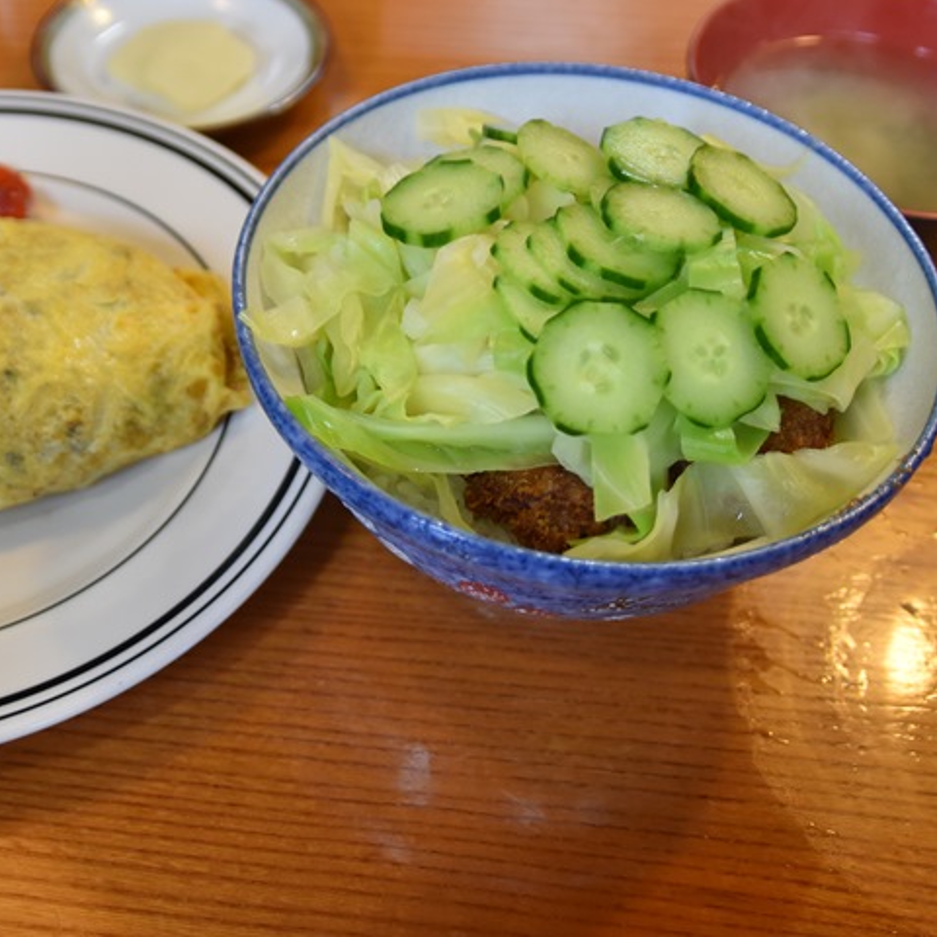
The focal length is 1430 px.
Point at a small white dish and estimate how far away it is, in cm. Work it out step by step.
Pixel: (166, 0)
Edges: (38, 36), (326, 40)
Apparent size = √((326 − 38)² + (40 − 36)²) = 288 px
Actual size ≈ 11.2 cm
Distance from the camera = focal length × actual size ÷ apparent size = 1430 × 11.2 ÷ 288 = 55.6 cm
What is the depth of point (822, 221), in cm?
34.2
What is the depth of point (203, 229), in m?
0.45
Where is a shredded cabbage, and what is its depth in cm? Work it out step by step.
Pixel: (477, 395)
Edges: (260, 295), (893, 459)
Apparent size = √((893 − 260)² + (459 − 295)²) = 654 px
Actual size ≈ 14.6 cm
Distance from the camera = focal length × actual size ÷ apparent size = 1430 × 14.6 ÷ 654 = 31.9 cm
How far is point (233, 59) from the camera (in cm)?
53.7
